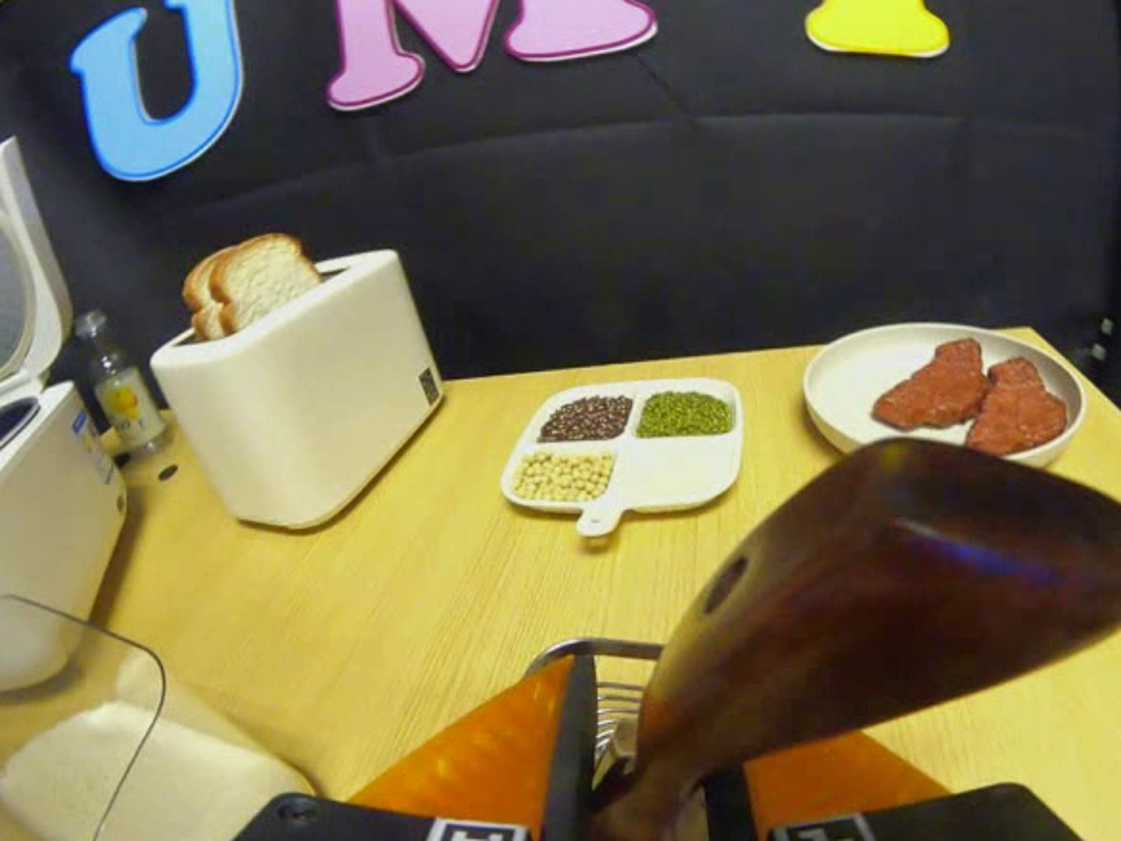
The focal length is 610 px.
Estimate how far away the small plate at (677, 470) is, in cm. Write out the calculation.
True size ≈ 15.7 cm
Opposite edges: (503, 467), (739, 448)
Size in the image = √((739 - 503)² + (467 - 448)²) = 237 px
Distance from the camera = focal length × true size / size in the image = 610 × 15.7 / 237 = 40.4 cm
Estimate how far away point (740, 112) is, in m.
0.533
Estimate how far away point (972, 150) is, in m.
0.531
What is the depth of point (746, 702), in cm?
6.5
